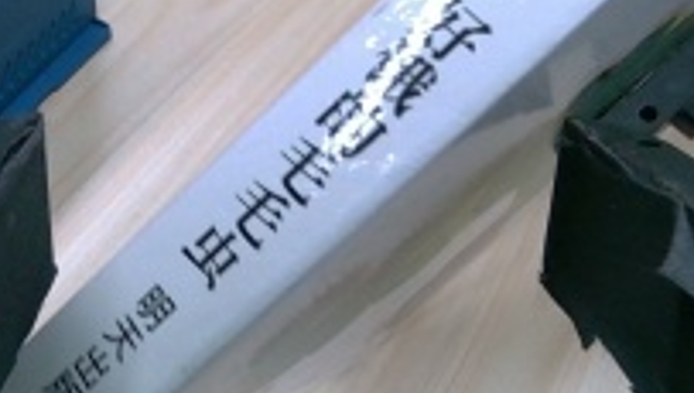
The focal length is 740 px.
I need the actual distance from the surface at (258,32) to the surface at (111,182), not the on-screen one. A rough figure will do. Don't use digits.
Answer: Ten centimetres.
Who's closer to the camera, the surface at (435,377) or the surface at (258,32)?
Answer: The surface at (435,377).
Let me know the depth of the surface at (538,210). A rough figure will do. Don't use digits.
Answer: Thirty centimetres.
